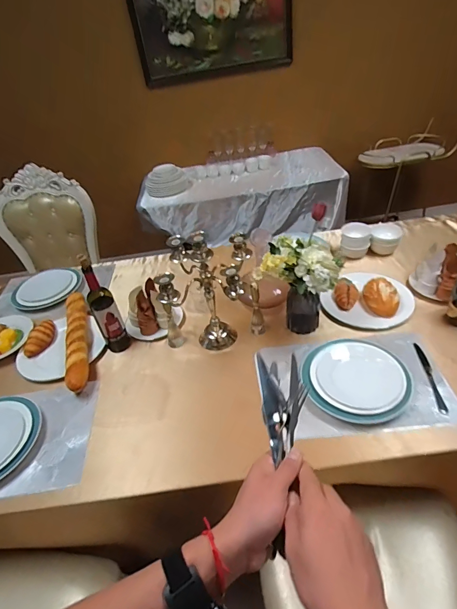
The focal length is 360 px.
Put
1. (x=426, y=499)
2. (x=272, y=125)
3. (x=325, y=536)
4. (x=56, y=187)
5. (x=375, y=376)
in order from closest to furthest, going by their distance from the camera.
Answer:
(x=325, y=536) → (x=375, y=376) → (x=426, y=499) → (x=56, y=187) → (x=272, y=125)

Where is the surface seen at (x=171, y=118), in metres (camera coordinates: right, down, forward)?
(-0.388, -1.271, 2.483)

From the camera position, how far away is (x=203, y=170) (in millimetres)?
2509

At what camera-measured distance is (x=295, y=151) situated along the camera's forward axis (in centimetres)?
263.4

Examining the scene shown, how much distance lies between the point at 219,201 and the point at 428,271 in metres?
1.314

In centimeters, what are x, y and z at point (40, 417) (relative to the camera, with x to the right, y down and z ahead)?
(-50.7, 30.5, 97.7)

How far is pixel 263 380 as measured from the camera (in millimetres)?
488

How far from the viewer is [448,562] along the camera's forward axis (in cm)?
88.5

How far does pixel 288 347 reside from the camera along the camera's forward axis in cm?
108.5

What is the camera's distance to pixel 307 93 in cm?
252.9

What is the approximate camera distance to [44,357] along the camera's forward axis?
1.223 m

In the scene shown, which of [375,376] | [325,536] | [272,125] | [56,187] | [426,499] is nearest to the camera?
[325,536]

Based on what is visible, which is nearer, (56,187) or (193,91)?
(56,187)

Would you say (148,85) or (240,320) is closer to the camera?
(240,320)

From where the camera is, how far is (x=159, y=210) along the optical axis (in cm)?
219.2

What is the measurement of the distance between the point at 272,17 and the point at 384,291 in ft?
6.512

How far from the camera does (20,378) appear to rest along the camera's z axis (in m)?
1.190

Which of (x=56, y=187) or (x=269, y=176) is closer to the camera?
(x=56, y=187)

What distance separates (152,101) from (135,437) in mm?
2227

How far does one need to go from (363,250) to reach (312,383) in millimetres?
705

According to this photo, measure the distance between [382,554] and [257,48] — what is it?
8.531 feet

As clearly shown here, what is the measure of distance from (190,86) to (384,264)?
71.76 inches

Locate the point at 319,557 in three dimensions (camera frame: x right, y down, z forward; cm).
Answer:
(7.9, 21.9, 31.5)
